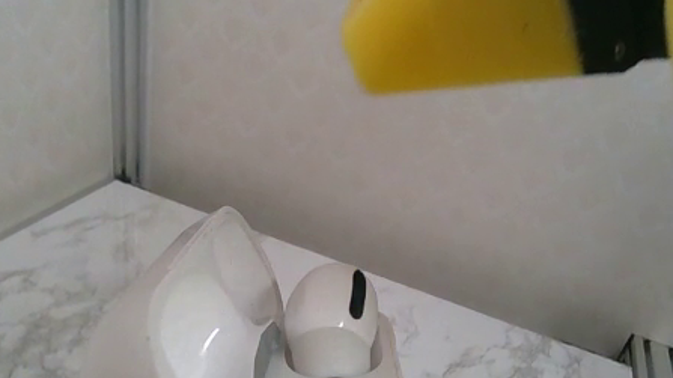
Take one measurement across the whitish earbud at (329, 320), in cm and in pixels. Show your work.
Real size ≈ 1.5 cm
Edge pixels: (285, 320), (377, 320)
Size in the image = 377 - 285 = 92 px
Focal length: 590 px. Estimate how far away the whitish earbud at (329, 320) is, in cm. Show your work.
Distance = focal length × real size / size in the image = 590 × 1.5 / 92 = 9.6 cm
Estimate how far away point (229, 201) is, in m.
0.867
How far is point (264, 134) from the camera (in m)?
0.796
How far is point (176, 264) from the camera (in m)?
0.076
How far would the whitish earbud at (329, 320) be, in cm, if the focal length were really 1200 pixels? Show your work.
Distance = focal length × real size / size in the image = 1200 × 1.5 / 92 = 19.6 cm
